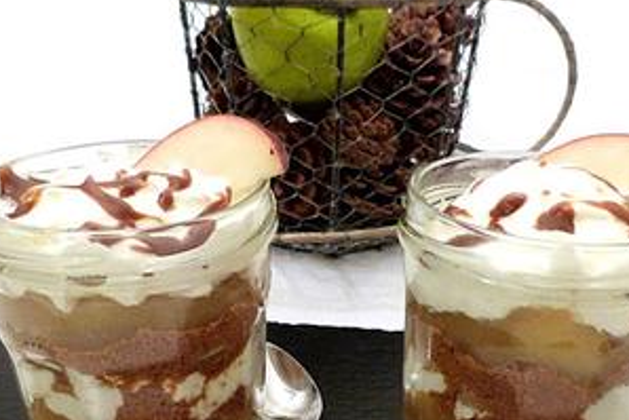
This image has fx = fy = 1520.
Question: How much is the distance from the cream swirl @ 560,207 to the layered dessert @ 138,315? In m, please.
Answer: Roughly 0.116 m in a straight line.

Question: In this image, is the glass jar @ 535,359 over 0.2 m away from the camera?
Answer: Yes

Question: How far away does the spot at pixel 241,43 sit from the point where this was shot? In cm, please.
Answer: 59.1 cm from the camera.

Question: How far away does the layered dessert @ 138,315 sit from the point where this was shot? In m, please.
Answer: Maybe 0.408 m.

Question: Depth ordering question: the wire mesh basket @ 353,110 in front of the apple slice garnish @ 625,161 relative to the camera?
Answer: No

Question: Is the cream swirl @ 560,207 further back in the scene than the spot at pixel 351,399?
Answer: No

